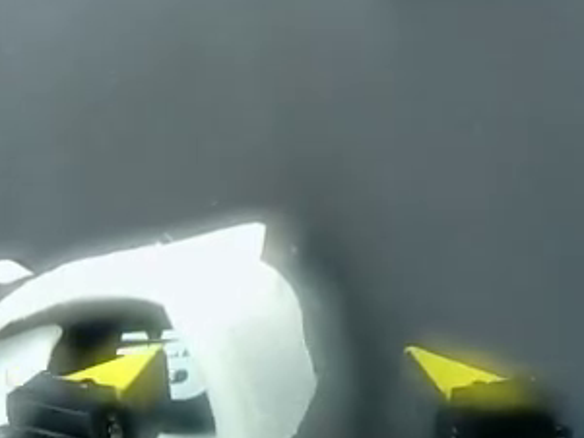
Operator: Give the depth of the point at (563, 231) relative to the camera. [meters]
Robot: 0.188 m
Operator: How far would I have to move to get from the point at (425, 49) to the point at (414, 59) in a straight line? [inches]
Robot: 0.4 in
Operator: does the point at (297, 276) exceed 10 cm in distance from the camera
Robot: yep
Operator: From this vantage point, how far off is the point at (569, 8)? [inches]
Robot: 7.6 in
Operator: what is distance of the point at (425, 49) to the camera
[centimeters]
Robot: 19.6 cm
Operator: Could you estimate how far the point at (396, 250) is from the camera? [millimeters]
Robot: 193 mm
